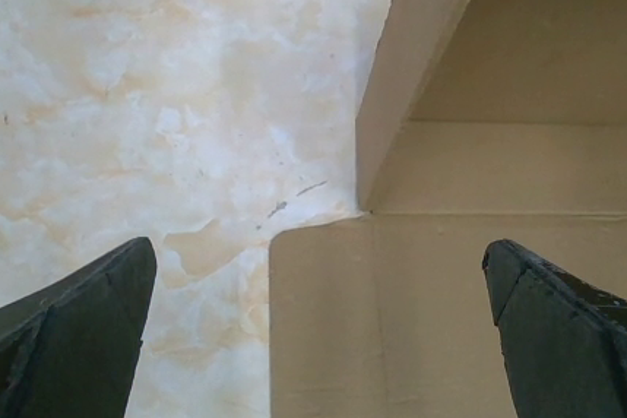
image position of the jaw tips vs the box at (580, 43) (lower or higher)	lower
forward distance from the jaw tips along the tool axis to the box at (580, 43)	6.3 inches
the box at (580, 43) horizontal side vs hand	right
